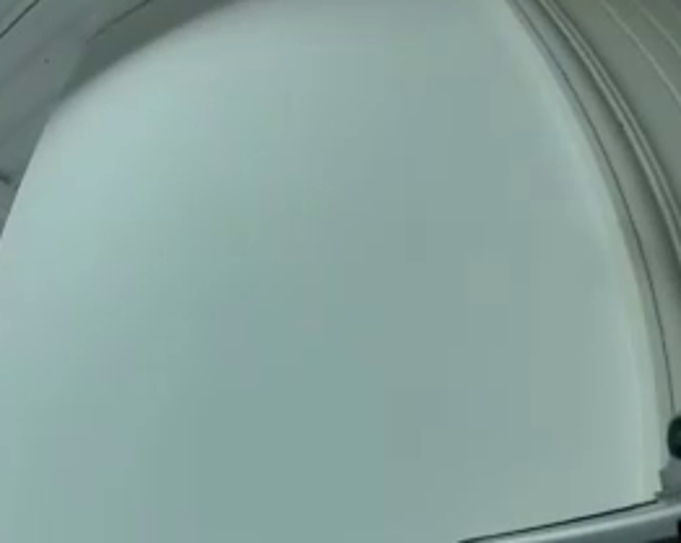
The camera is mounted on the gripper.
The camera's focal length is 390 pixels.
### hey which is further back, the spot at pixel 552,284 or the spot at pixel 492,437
The spot at pixel 552,284.

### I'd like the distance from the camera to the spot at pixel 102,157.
1014 mm.

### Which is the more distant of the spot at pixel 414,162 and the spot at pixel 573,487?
The spot at pixel 414,162.

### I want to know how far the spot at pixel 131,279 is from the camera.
713 mm.

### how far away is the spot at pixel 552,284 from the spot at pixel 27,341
1016 mm.

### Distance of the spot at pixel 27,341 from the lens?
733 mm.

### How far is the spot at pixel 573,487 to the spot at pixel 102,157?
1232 mm.

